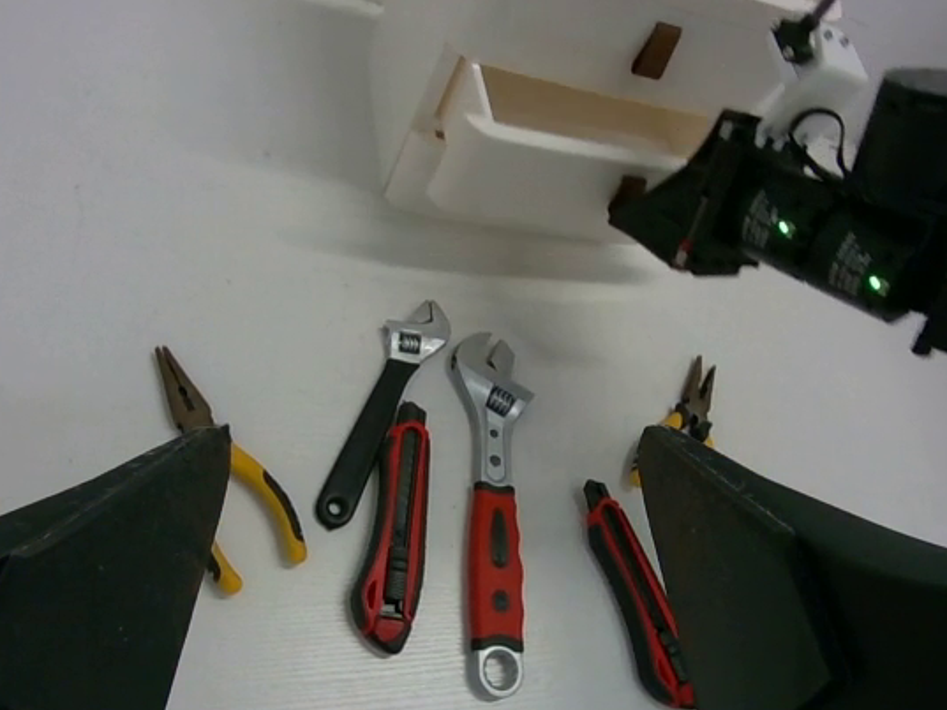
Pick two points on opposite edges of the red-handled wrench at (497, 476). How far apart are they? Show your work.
Actual size ≈ 25.4 cm
Edges: (489, 333), (511, 693)
Size in pixels = sqrt((511 - 489)^2 + (693 - 333)^2) = 361 px
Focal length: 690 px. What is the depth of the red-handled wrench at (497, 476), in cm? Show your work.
Depth = focal length * actual size / size in pixels = 690 * 25.4 / 361 = 48.5 cm
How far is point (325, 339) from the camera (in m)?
0.486
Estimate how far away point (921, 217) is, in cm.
32.3
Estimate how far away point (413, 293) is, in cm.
53.5
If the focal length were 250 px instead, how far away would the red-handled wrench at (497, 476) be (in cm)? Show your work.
Depth = focal length * actual size / size in pixels = 250 * 25.4 / 361 = 17.6 cm
